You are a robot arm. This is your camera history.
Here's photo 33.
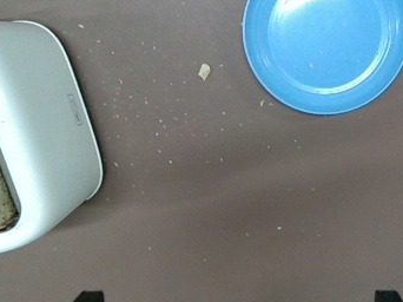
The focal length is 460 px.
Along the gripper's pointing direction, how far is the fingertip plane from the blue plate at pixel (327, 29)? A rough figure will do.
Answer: 400 mm
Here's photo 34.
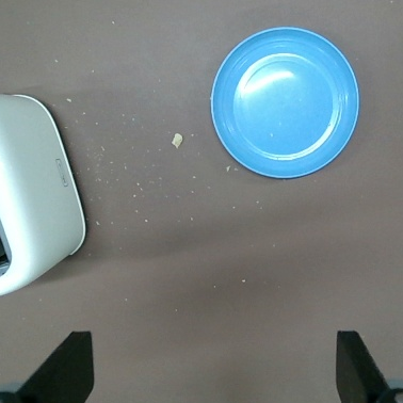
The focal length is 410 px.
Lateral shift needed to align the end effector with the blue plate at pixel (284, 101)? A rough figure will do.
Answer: right 68 mm
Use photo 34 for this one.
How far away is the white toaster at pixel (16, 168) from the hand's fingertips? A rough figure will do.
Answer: 362 mm
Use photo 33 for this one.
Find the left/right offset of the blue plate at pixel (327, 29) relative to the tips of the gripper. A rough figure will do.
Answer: right 78 mm
